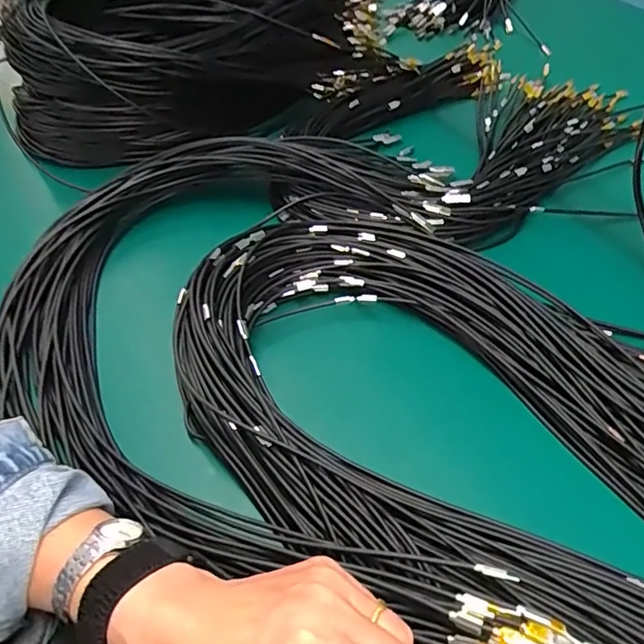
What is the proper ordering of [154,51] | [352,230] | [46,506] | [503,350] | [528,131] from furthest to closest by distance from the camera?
[528,131], [154,51], [352,230], [503,350], [46,506]

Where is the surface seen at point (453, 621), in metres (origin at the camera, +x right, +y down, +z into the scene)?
(0.068, 0.154, 0.271)

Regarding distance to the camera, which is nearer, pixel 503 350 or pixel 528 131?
pixel 503 350

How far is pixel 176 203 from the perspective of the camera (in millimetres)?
607

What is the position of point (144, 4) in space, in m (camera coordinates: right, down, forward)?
(-0.227, -0.410, 0.733)

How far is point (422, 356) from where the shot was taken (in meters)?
0.469

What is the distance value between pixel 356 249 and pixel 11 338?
0.305 metres

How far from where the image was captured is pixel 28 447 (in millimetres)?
336

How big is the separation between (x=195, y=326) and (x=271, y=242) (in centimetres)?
11.7

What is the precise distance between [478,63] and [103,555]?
0.791 metres

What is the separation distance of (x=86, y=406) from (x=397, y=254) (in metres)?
0.291

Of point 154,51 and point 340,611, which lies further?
point 154,51

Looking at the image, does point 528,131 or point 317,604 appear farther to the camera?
point 528,131

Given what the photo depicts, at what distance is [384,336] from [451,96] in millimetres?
448

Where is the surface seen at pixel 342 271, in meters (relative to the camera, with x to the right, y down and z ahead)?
(0.020, -0.047, 0.510)

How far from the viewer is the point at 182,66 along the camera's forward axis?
631 mm

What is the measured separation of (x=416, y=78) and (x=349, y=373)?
19.19 inches

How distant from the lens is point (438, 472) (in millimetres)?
459

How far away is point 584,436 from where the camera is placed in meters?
0.395

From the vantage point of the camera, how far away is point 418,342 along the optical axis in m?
0.472

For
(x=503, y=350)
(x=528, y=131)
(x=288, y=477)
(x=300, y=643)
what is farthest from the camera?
(x=528, y=131)

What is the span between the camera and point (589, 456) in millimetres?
392

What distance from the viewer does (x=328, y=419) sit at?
1.565 feet
